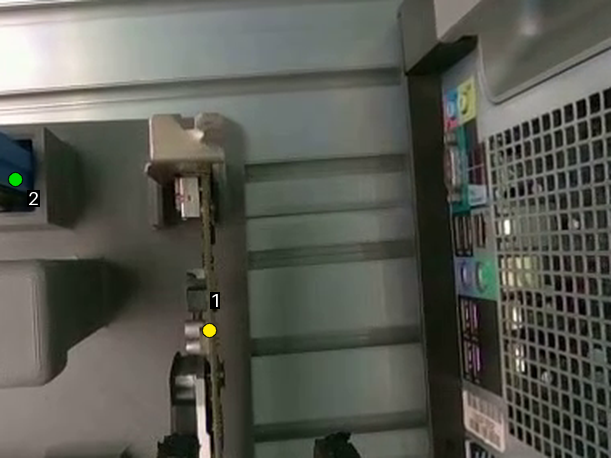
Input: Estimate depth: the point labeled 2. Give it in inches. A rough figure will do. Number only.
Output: 8
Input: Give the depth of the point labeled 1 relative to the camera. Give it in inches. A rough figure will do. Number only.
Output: 8
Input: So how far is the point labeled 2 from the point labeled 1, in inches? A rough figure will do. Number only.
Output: 4
